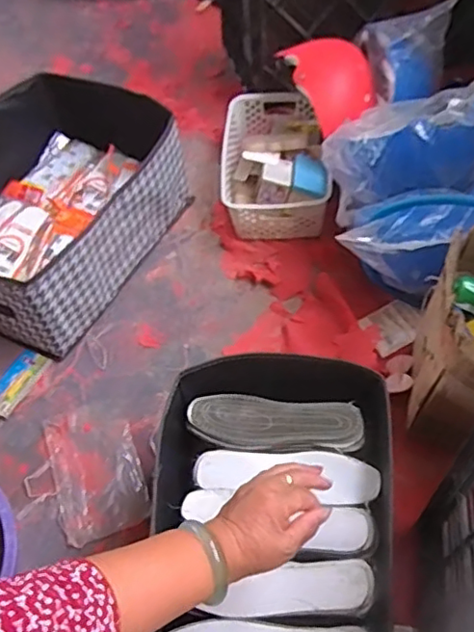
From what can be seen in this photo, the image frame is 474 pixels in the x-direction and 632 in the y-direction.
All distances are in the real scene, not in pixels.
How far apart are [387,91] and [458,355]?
582 mm

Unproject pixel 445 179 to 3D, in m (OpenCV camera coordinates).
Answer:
(0.301, -0.187, 0.869)

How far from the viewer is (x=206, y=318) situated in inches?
40.87

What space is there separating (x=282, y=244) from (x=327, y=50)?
339mm

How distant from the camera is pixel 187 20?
1574mm

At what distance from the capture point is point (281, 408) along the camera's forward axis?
0.76m

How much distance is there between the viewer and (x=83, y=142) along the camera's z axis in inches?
48.55

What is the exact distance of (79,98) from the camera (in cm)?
117.1

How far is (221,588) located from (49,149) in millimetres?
979

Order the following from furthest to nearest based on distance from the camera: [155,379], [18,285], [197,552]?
[155,379], [18,285], [197,552]

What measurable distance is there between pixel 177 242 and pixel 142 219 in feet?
0.39

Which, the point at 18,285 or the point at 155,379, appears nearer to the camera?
the point at 18,285

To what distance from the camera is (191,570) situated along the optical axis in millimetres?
452

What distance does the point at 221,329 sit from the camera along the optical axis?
40.30 inches

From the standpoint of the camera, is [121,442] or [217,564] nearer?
[217,564]

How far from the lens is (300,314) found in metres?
1.03

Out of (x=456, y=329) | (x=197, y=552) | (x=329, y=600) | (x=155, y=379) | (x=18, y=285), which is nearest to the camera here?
(x=197, y=552)

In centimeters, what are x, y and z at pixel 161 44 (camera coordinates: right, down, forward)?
(-16.9, -61.4, 153.2)

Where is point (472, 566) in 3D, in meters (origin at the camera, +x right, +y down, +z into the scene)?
(0.230, 0.243, 0.521)

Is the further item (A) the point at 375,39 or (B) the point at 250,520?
(A) the point at 375,39

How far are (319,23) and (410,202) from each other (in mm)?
510

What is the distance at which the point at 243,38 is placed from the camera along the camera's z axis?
1252mm

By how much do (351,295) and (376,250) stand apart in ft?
0.56
